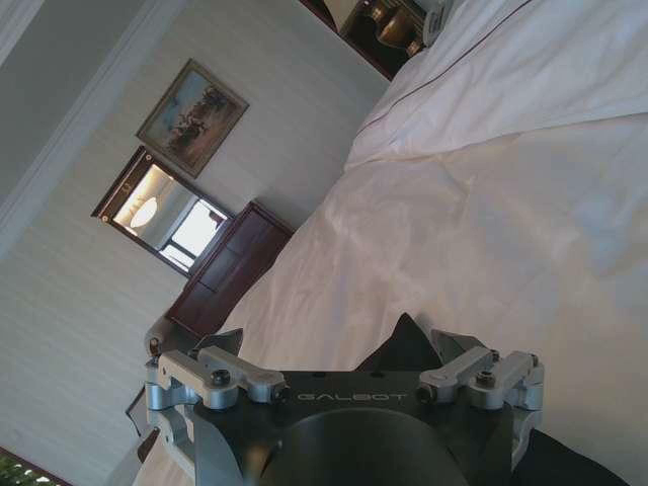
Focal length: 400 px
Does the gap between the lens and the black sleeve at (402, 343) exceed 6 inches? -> Yep
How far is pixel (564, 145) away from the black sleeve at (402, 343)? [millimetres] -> 246 millimetres
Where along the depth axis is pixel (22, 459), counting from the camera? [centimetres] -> 358.9 centimetres
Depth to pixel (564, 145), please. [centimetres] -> 37.6 centimetres
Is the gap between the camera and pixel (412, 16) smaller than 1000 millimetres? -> Nope
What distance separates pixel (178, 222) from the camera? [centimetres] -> 341.6 centimetres
